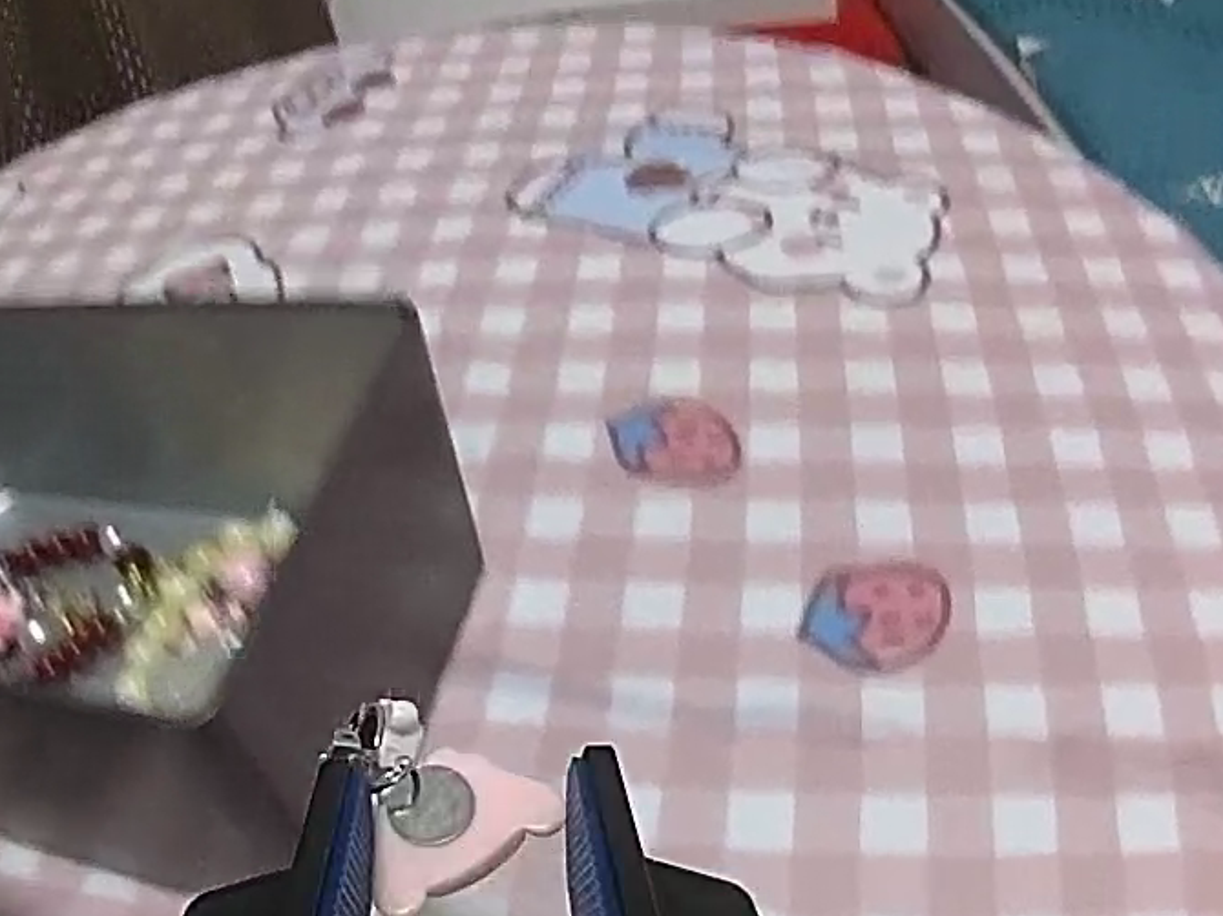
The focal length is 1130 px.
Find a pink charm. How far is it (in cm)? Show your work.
Pixel: (473, 818)
Edges: (418, 774), (484, 877)
Span in pixels = sqrt((484 - 418)^2 + (877 - 774)^2) = 122 px
Real span ≈ 1.5 cm
Depth = focal length * real span / span in pixels = 1130 * 1.5 / 122 = 13.9 cm
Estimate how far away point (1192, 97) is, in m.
0.85
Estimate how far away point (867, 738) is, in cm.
19.9
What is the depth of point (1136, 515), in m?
0.22
